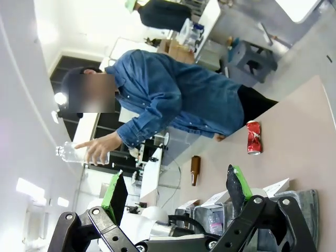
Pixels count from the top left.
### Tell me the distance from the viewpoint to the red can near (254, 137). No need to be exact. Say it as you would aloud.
twenty-seven inches

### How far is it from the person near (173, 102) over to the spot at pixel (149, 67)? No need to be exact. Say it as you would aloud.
seven inches

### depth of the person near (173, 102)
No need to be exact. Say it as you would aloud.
thirty inches

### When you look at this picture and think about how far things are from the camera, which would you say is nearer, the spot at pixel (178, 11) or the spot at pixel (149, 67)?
the spot at pixel (149, 67)

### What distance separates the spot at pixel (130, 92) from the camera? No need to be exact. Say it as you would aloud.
thirty-four inches

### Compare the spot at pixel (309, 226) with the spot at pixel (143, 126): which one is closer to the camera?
the spot at pixel (309, 226)

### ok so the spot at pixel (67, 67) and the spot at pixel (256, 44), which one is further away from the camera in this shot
the spot at pixel (67, 67)

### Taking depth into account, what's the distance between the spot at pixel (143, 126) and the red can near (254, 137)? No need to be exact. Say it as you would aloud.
seventeen inches

